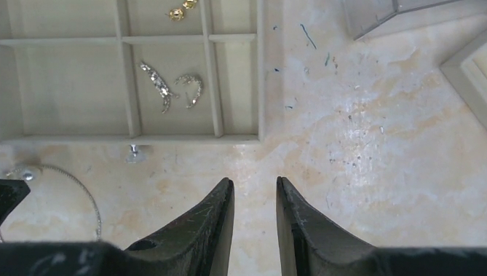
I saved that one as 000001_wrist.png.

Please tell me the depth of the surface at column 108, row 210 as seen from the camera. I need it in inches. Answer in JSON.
{"result_in": 12.2}
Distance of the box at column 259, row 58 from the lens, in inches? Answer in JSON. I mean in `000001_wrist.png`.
{"result_in": 9.8}
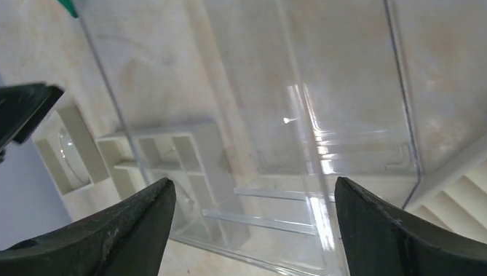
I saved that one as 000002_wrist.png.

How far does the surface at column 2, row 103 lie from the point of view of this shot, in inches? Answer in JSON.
{"result_in": 11.3}
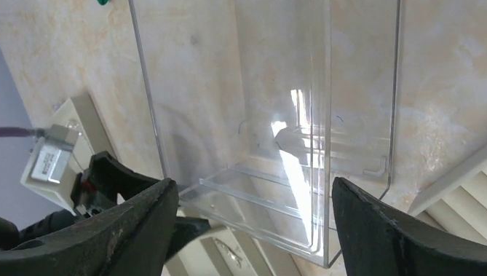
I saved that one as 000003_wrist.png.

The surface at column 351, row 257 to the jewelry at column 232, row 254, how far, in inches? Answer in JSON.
{"result_in": 12.0}
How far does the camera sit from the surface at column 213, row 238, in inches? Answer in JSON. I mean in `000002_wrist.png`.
{"result_in": 15.1}
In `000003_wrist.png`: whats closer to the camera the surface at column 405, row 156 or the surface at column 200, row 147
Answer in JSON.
{"result": "surface at column 405, row 156"}
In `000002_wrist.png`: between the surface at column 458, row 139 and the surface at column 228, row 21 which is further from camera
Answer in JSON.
{"result": "surface at column 228, row 21"}
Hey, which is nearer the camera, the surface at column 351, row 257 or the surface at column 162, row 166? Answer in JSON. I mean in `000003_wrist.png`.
{"result": "surface at column 351, row 257"}
